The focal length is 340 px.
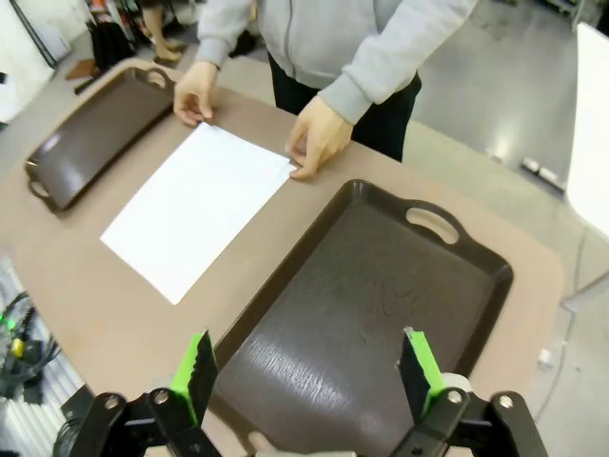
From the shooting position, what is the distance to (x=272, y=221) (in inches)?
20.56

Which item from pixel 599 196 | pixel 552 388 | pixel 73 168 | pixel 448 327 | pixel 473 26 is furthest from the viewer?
pixel 473 26

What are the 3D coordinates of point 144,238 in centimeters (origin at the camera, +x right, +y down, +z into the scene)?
(-27.0, 0.0, 53.0)

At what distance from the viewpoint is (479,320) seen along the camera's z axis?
1.376 feet

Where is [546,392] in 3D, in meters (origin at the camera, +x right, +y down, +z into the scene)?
(1.085, 0.695, 1.163)

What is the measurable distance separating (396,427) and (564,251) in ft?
5.06

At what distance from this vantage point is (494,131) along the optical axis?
172.2cm

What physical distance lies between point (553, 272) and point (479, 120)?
1651mm

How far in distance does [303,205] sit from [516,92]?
2.18 metres

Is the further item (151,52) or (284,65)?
(151,52)

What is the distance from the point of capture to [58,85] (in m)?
2.50

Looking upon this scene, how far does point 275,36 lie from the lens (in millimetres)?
590

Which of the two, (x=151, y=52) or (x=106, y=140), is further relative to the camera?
(x=151, y=52)

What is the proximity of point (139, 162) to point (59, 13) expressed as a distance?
3861 millimetres

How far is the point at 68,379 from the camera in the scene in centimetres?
55.7

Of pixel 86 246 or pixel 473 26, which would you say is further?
pixel 473 26

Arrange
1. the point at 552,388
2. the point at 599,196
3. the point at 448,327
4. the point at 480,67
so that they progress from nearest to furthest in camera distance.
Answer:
the point at 448,327 < the point at 599,196 < the point at 552,388 < the point at 480,67

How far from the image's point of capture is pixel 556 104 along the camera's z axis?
5.974 ft

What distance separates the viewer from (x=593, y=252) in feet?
4.38

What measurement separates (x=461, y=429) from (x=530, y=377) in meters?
0.42

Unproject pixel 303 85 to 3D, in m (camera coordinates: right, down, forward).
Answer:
(-0.007, -0.342, 0.715)

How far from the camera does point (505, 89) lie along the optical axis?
1.90 meters

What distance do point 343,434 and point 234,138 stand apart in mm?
521
